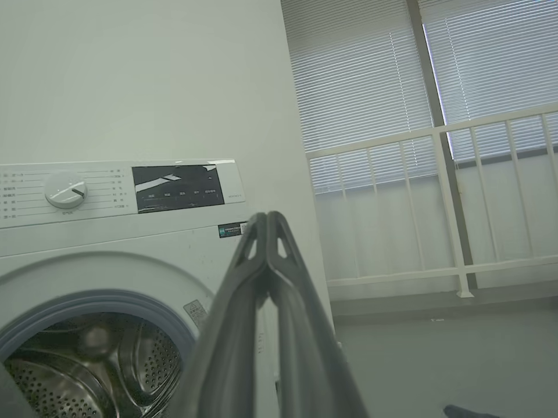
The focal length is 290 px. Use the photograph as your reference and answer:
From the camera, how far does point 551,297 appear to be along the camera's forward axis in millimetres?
1393

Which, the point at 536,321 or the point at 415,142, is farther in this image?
the point at 415,142

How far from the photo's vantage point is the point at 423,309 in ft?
5.258

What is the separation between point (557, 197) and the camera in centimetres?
150.4

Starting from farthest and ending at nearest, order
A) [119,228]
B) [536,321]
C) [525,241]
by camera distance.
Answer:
1. [525,241]
2. [536,321]
3. [119,228]

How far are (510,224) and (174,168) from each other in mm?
1859

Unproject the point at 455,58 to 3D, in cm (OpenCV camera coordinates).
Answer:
(103.7, -88.5, 161.5)

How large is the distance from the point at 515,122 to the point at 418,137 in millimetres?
516

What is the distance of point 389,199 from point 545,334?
0.975 metres

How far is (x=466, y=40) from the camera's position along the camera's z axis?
5.200 feet

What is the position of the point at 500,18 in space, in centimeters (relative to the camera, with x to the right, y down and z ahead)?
(126.0, -108.6, 151.7)

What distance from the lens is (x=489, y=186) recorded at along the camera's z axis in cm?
161.4

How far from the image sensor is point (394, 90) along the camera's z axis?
1737mm

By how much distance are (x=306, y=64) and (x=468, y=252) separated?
1553mm

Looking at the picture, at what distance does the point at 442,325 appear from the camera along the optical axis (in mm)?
1384

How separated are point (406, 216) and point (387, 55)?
39.83 inches

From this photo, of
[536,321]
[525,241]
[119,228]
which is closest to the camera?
[119,228]

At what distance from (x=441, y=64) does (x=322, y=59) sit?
72.1 centimetres

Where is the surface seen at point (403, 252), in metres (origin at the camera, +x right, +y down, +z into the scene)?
(0.786, 0.274, 1.804)

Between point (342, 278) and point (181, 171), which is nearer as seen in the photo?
point (181, 171)

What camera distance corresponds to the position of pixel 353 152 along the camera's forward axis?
1.840 meters

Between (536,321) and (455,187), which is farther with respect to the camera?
(455,187)

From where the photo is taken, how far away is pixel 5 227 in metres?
0.380
